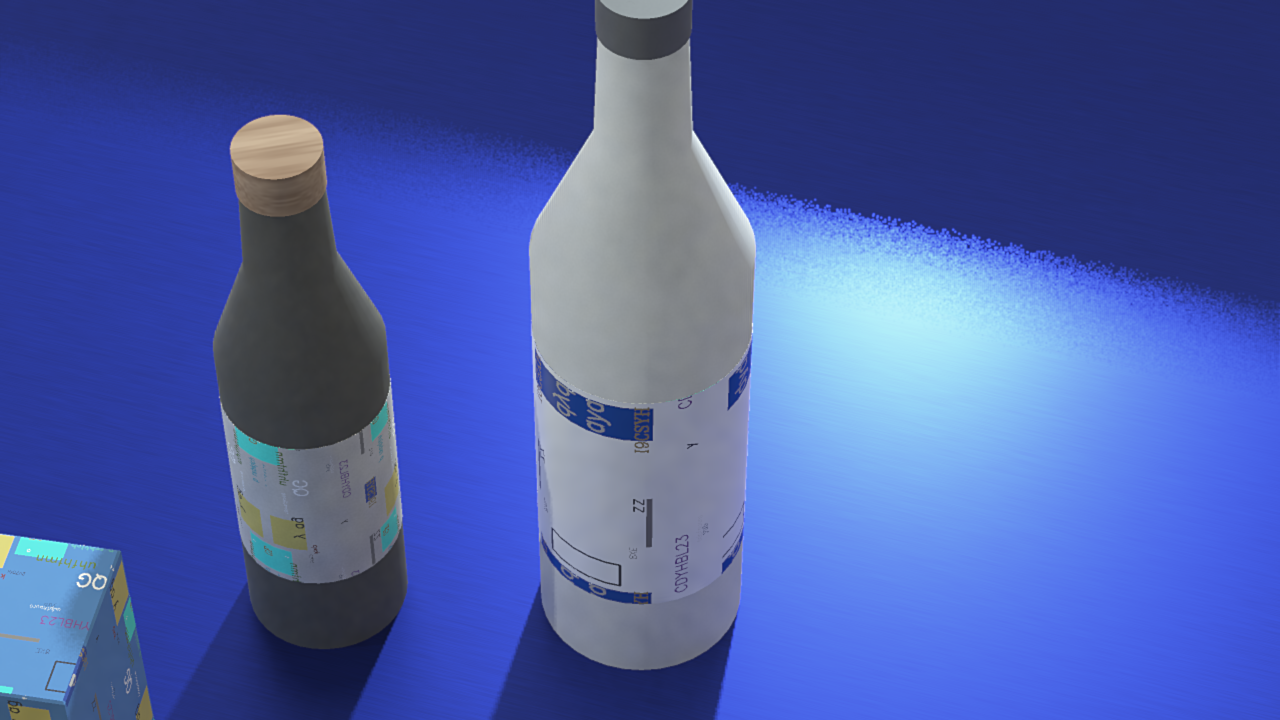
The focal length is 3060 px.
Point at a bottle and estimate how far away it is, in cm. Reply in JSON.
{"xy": [307, 405], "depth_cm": 103.9}
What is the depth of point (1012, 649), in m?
1.142
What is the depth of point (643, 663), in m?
1.132
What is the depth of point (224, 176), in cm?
130.9
